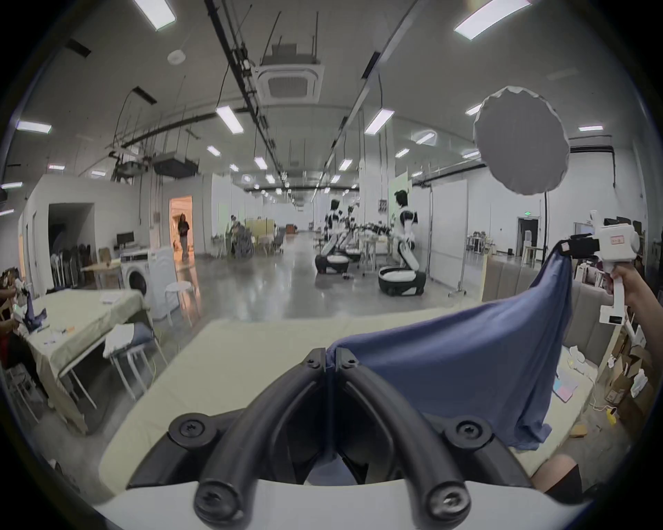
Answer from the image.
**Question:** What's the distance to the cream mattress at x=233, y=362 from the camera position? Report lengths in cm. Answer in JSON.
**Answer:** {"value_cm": 71}

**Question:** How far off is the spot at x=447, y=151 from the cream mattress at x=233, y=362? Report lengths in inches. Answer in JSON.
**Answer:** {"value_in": 396}

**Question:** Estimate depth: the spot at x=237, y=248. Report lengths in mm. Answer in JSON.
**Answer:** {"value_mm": 6272}

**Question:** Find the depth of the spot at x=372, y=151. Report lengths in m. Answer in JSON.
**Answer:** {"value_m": 5.75}

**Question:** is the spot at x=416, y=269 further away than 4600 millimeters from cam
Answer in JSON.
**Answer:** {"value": false}

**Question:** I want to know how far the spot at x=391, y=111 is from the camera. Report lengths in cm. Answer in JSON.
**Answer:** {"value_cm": 308}

